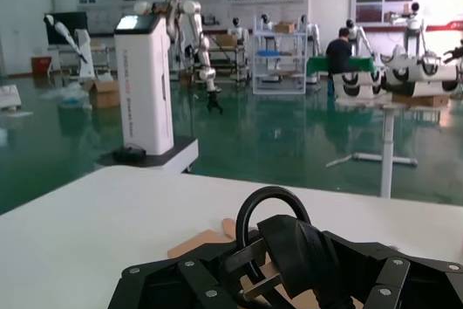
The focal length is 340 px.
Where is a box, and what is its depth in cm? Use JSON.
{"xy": [103, 94], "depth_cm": 522.4}
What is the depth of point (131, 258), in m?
0.546
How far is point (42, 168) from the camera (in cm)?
297.4
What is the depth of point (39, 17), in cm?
717.6
